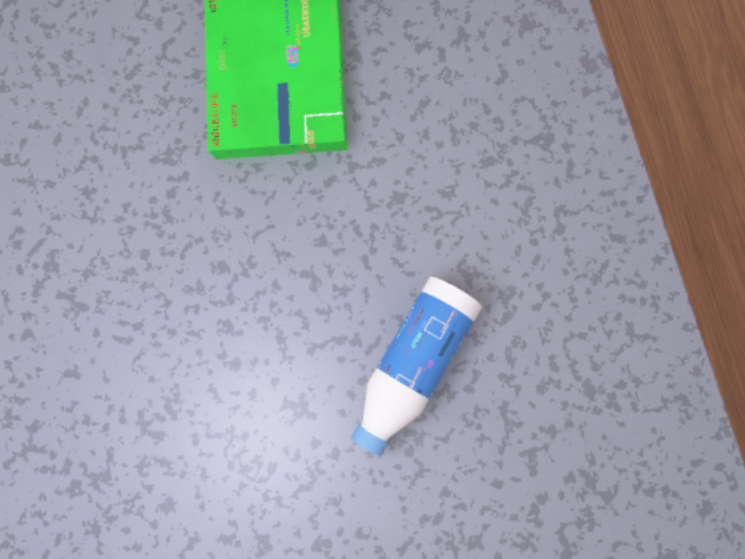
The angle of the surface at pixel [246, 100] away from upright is 90 degrees.
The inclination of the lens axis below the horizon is 81 degrees.
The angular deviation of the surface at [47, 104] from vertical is 90 degrees.
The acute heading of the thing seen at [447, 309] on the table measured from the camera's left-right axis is 59 degrees.
